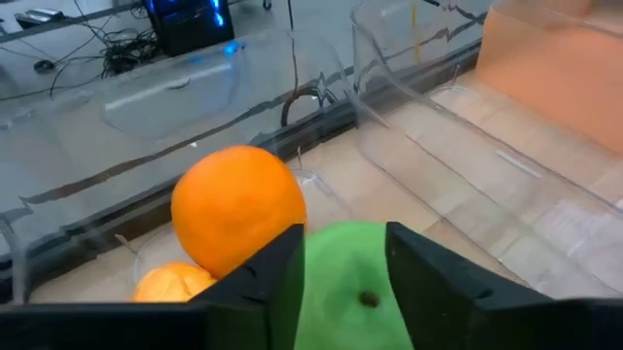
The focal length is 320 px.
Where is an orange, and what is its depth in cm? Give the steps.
Location: (238, 209)
Opposite edges: (179, 240), (287, 168)
Span in the image = √((287 − 179)² + (240 − 168)²) = 130 px
Real span ≈ 6.9 cm
Depth = focal length × real span ÷ span in the image = 320 × 6.9 ÷ 130 = 17.0 cm
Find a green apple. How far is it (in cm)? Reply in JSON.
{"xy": [348, 292], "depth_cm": 11.7}
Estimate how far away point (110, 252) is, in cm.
21.4
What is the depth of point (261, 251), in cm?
8.2
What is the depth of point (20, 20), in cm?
195.8
